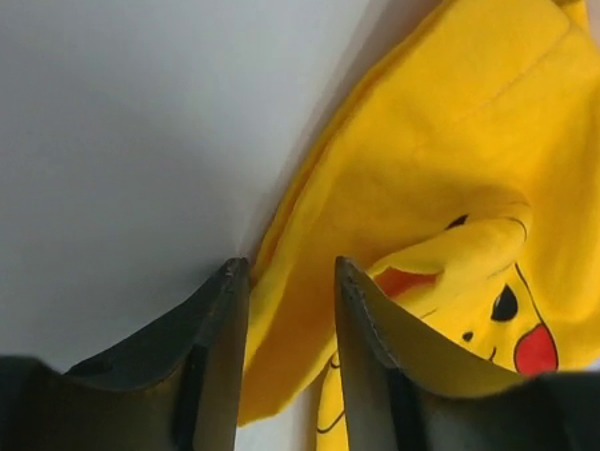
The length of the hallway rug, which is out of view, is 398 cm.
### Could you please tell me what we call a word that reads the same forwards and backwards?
A palindrome

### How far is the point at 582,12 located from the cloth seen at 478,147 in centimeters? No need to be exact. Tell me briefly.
About 7 centimeters apart.

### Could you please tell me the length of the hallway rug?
The hallway rug is 398 cm long.

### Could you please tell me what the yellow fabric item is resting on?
The yellow fabric item is resting on a plain, light grey surface.

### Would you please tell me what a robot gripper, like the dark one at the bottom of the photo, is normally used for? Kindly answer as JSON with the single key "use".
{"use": "grasping and holding objects"}

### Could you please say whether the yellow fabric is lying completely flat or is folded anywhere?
The yellow fabric is partly folded over rather than lying completely flat.

